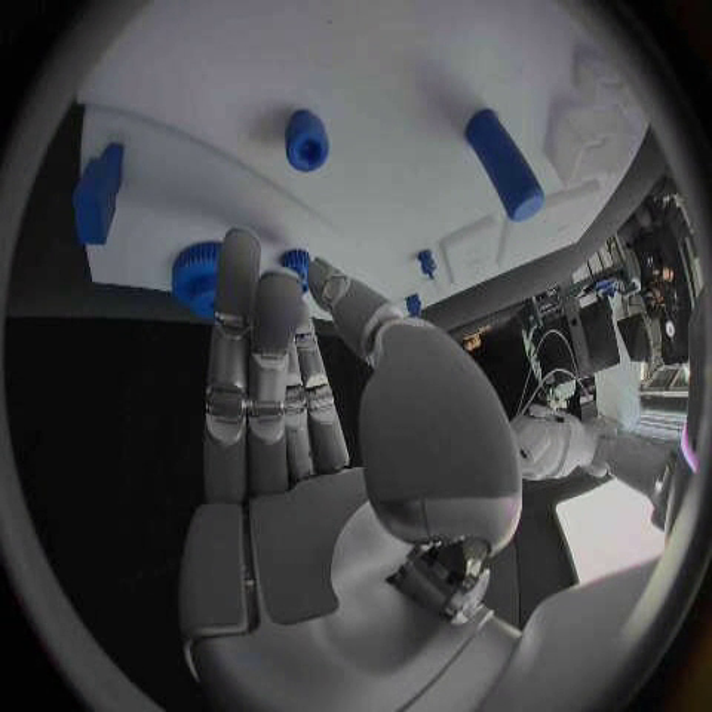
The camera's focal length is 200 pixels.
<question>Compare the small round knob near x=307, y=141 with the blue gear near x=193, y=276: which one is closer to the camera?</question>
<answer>The small round knob.</answer>
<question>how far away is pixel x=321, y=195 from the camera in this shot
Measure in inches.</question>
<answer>Approximately 3.3 in.</answer>
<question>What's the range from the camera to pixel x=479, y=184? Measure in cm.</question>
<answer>Approximately 9.0 cm.</answer>
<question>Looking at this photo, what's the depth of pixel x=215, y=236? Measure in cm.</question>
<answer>Approximately 9.0 cm.</answer>
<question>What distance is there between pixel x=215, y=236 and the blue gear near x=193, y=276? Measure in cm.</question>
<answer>Approximately 2.6 cm.</answer>
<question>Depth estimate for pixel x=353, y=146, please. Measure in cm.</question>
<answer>Approximately 6.2 cm.</answer>
